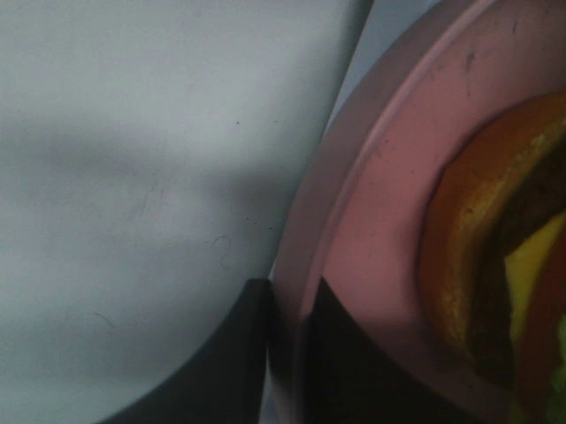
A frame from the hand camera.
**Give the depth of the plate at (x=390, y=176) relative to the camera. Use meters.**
0.117 metres.

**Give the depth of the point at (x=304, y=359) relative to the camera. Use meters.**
0.095 metres.

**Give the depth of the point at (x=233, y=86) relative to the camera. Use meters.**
0.173 metres.

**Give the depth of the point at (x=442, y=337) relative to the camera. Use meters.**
0.139 metres.

